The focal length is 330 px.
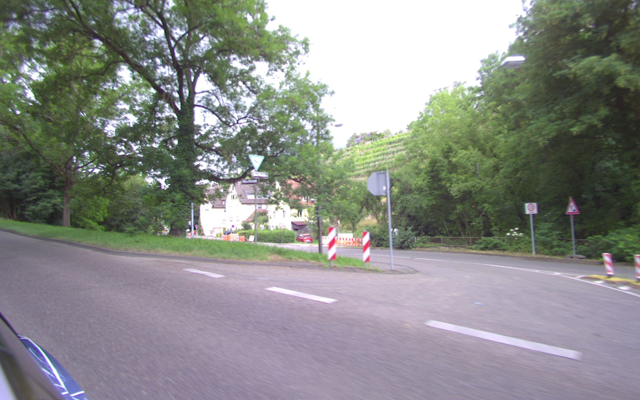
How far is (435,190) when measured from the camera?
2963 cm

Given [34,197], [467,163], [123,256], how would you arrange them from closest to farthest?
[123,256], [467,163], [34,197]

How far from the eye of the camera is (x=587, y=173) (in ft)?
76.8

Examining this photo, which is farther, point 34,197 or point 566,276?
point 34,197

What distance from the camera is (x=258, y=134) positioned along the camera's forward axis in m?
16.0

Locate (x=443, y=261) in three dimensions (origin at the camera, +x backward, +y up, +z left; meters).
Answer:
(-18.16, -3.24, -6.67)

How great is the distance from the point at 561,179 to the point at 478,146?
553 cm

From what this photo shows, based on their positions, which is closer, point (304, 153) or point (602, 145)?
point (304, 153)

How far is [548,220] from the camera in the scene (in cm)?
2044

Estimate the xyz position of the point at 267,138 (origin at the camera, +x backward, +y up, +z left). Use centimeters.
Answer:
(-1740, 312, 277)

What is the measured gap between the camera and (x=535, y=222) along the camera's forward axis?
22203mm

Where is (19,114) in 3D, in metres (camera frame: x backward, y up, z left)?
(-21.18, 5.36, 19.36)

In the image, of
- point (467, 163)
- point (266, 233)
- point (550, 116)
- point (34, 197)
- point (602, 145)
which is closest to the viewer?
point (550, 116)

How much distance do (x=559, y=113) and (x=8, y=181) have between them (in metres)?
41.6

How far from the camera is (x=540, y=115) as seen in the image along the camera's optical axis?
15.1 meters

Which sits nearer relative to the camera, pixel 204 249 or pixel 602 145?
pixel 204 249

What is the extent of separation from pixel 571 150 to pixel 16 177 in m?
43.8

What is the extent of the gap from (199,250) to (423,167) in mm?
22157

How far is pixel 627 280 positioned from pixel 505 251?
11.9 metres

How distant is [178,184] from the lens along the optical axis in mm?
14494

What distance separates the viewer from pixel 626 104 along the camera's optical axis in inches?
594

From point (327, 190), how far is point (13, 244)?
13040 mm

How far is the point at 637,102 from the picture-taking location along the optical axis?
14.5 meters
